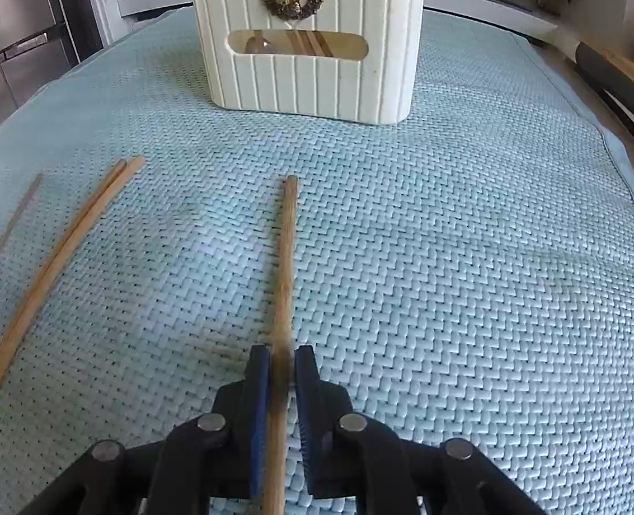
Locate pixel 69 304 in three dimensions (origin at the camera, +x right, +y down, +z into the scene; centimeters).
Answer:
(-12.3, 2.3, 13.8)

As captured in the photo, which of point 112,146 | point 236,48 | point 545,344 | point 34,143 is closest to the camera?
point 545,344

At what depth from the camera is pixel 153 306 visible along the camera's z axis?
13.9cm

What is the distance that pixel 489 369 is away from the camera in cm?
12.7

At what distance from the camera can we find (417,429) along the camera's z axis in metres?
0.113

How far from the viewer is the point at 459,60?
349mm

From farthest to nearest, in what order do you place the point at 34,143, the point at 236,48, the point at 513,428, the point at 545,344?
the point at 34,143 > the point at 236,48 > the point at 545,344 > the point at 513,428

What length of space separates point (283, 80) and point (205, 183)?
0.096 m

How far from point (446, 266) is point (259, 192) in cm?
10.6

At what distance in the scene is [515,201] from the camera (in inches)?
7.46

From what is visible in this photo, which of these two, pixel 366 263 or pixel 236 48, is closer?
pixel 366 263

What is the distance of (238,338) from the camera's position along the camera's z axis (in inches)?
5.23

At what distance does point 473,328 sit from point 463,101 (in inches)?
8.96

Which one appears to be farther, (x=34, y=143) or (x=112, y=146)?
(x=34, y=143)

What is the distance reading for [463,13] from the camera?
515 mm

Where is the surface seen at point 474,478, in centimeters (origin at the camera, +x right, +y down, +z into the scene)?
(3.3, 4.4, 5.4)

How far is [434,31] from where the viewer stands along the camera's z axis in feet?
1.420

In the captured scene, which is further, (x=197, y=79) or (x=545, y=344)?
(x=197, y=79)

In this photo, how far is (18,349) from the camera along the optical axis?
0.390 feet

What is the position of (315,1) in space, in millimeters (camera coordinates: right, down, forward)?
(4, -153, 165)

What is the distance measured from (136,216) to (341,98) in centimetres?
15.5

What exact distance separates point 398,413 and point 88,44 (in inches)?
39.58

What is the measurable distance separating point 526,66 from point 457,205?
0.391m
